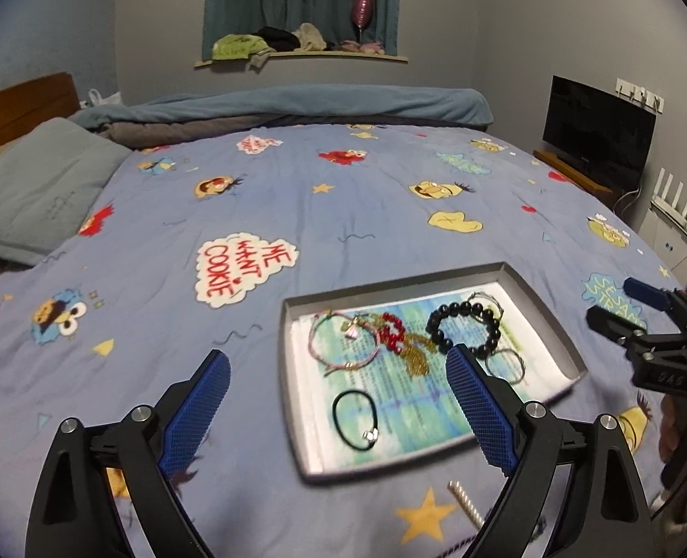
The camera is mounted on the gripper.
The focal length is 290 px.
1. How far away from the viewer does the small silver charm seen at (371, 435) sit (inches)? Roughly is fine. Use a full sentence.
The camera is separated from the small silver charm seen at (371, 435) by 9 in.
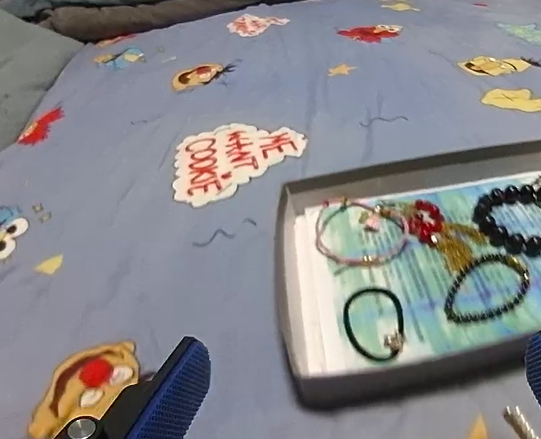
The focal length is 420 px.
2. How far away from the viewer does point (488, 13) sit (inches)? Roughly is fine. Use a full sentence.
The camera is separated from point (488, 13) by 32 in.
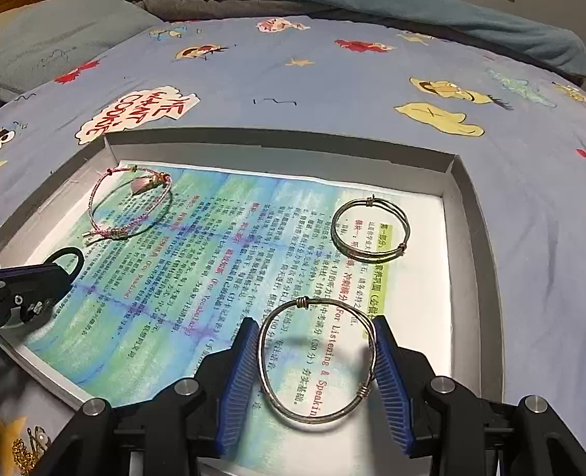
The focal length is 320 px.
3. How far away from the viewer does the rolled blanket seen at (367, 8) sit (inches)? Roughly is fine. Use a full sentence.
The camera is separated from the rolled blanket seen at (367, 8) by 32 in.
